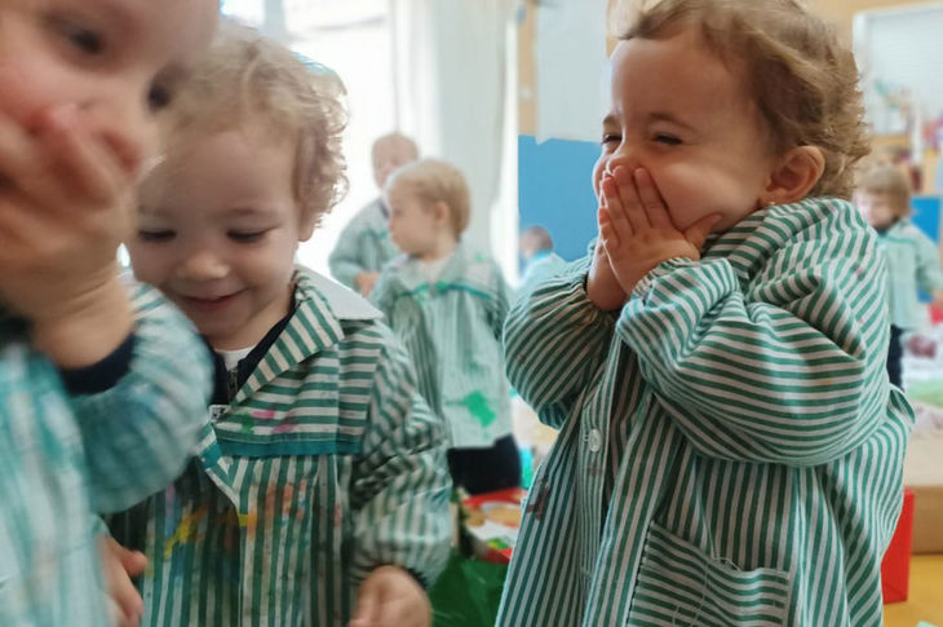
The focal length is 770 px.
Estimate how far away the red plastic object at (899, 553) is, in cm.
92.9
